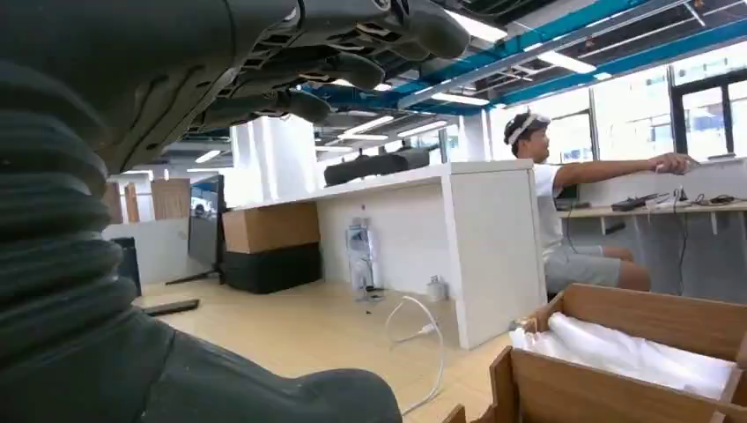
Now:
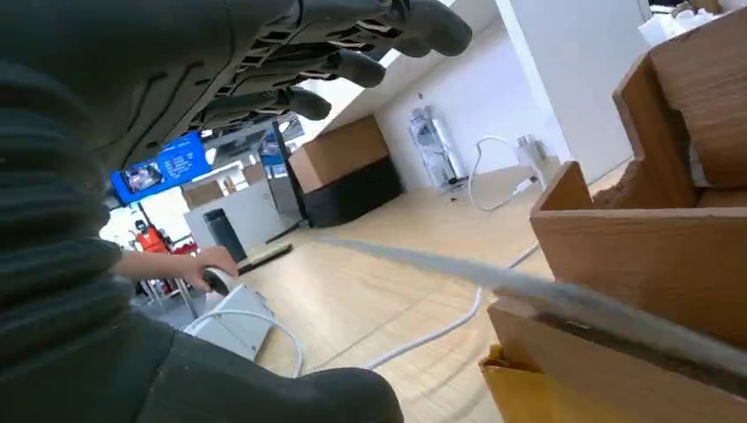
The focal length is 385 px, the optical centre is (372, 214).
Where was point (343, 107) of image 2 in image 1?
[294, 196]
